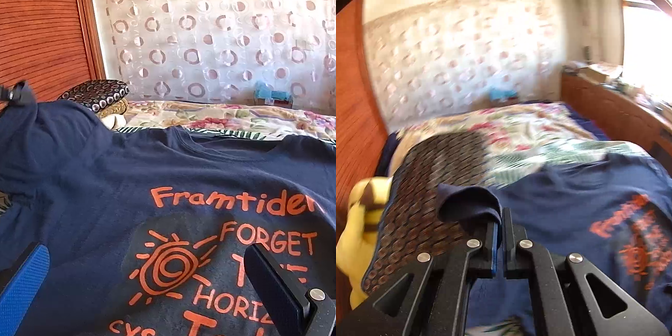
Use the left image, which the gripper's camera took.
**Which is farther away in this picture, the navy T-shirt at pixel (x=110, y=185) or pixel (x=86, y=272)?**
the navy T-shirt at pixel (x=110, y=185)

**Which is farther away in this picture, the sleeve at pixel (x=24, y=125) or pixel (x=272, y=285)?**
the sleeve at pixel (x=24, y=125)

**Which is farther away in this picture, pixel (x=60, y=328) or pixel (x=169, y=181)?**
pixel (x=169, y=181)

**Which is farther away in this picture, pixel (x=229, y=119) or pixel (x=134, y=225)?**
pixel (x=229, y=119)

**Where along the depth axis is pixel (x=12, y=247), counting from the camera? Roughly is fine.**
18 centimetres

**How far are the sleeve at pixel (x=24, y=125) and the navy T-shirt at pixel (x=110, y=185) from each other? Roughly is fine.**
15 centimetres

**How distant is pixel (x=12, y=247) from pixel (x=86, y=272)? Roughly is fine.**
9 centimetres

